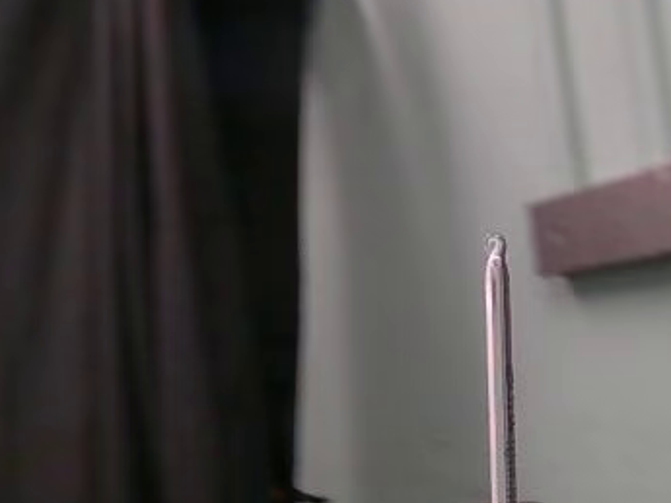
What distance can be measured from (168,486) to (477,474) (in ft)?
1.305

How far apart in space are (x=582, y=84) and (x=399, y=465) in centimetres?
66.9

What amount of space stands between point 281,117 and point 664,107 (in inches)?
29.31

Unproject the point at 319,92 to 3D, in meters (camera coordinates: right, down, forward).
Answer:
(-0.025, -0.288, 1.406)

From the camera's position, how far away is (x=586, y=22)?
0.825m

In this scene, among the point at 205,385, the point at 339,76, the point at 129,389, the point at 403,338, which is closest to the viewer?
the point at 205,385

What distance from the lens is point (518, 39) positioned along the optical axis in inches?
36.50

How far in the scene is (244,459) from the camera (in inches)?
38.25

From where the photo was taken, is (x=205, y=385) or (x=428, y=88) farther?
(x=428, y=88)

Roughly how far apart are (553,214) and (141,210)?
0.548m

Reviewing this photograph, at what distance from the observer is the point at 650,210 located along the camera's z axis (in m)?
0.711

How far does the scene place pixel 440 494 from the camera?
111.1 cm

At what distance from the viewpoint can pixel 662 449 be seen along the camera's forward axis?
751 millimetres

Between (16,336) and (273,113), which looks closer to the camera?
(16,336)

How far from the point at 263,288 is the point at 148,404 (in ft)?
1.004

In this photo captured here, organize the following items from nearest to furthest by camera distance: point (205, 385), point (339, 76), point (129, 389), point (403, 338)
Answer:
point (205, 385) < point (129, 389) < point (403, 338) < point (339, 76)

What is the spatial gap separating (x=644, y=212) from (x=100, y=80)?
0.812 m

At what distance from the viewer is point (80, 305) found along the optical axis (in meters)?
1.197

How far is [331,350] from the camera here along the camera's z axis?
139.8 centimetres

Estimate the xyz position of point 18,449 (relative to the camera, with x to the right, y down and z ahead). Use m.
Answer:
(-0.447, 0.284, 1.173)

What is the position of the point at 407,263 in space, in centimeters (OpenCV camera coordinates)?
(11.1, 1.8, 116.8)

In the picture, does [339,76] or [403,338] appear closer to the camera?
[403,338]

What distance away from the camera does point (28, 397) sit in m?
1.185
